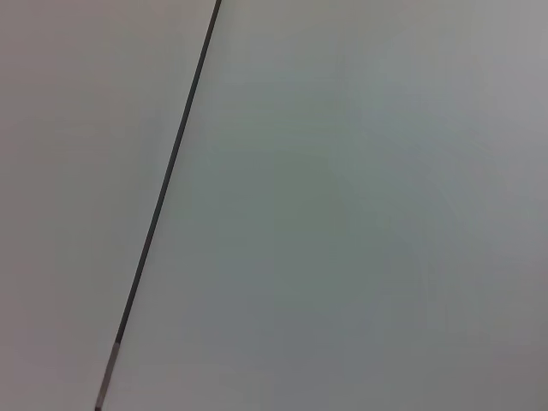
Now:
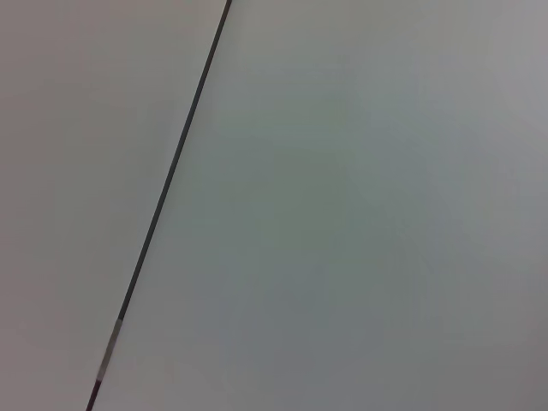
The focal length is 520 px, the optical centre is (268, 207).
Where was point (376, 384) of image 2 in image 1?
[389, 396]
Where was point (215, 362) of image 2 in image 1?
[220, 381]
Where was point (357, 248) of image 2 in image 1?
[363, 254]
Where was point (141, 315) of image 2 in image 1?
[140, 335]
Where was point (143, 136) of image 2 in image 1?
[134, 146]
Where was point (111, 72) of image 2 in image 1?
[98, 80]
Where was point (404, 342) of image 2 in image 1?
[416, 350]
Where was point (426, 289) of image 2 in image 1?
[437, 294]
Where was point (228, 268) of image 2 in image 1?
[229, 281]
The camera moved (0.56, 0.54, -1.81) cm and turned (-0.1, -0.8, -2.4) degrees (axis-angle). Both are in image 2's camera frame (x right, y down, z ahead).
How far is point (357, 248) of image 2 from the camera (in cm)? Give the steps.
Same point in image 1: (363, 254)
Lens distortion: small
With the camera's turn undone = (363, 254) rotated by (0.1, 0.8, 2.4) degrees = (368, 257)
Parallax in x = 368 - 357 = 11 px
Pixels from centre = 368 - 268 = 100 px
Depth = (focal length · move right - pixels from centre · move ahead) / parallax = (520 · 0.56 - 100 · (-1.81)) / 11 = (291.2 - (-181)) / 11 = 472.2 / 11 = 42.9 cm
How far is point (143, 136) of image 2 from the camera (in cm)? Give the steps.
Same point in image 1: (134, 146)
Lens distortion: small
With the camera's turn undone = (134, 146) rotated by (0.1, 0.8, 2.4) degrees = (144, 140)
Parallax in y = 140 - 136 = 4 px, too small to triangulate
Estimated depth ≈ 40.8 cm
